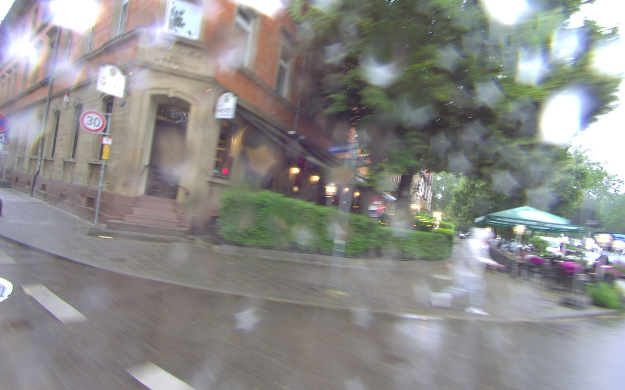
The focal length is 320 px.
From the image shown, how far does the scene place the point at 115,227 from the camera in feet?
27.7

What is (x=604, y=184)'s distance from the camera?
50852mm

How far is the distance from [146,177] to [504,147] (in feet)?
36.6

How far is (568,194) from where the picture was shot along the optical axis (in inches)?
1208

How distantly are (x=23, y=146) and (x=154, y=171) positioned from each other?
14.6 meters

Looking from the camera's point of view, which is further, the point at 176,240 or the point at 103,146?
the point at 103,146

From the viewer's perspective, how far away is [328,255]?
9.12 m

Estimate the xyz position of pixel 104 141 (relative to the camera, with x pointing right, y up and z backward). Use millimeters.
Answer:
(-5968, 1707, -9146)

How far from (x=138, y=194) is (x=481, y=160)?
34.9ft

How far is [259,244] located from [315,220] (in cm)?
162

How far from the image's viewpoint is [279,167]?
1374cm

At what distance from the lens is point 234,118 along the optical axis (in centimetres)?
1064

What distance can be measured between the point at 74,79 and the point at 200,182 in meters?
4.08

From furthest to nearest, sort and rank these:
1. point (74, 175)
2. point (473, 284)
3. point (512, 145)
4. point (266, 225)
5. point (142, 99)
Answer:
point (74, 175) > point (512, 145) > point (142, 99) > point (266, 225) > point (473, 284)

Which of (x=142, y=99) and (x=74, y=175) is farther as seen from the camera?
(x=74, y=175)

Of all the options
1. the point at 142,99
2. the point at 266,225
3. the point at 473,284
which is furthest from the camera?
the point at 142,99

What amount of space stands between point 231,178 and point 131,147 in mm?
3130

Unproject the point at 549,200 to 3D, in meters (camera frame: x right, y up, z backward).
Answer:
(23.66, 0.29, -32.28)

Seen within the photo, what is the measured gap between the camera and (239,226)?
8.40 meters

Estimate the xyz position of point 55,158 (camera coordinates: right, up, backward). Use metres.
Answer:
(-10.82, 1.81, -13.43)

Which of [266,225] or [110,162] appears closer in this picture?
[266,225]

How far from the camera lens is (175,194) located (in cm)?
1000

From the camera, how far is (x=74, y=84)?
8.59 metres
